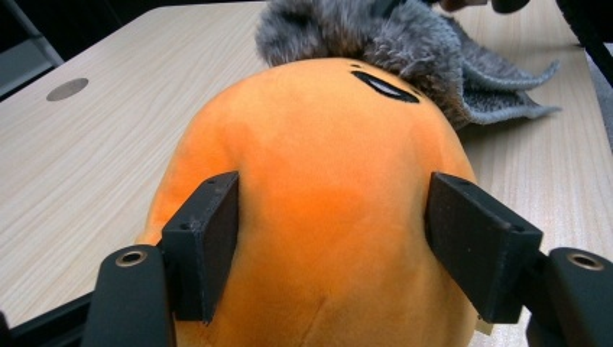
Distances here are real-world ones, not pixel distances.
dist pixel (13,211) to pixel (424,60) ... 12.1 in
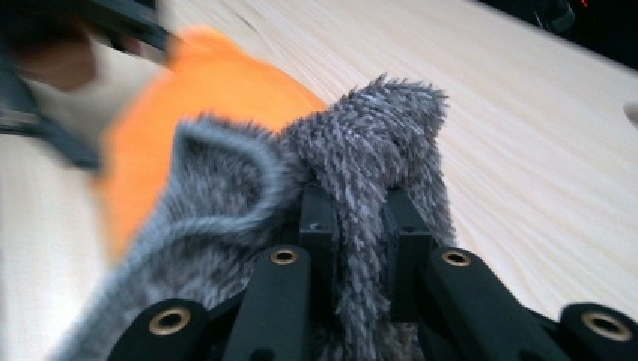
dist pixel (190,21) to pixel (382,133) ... 16.2 in
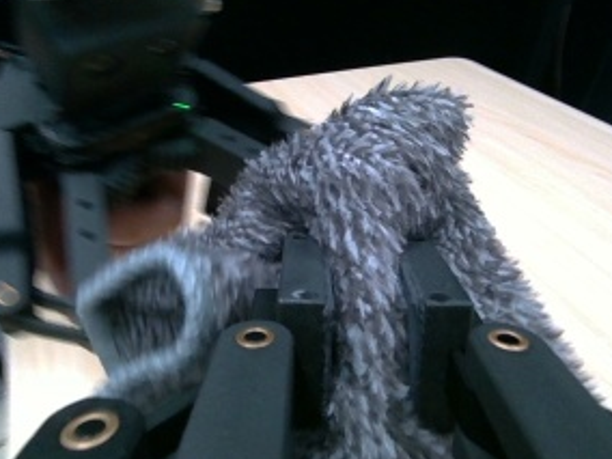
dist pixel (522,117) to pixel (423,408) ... 20.8 in
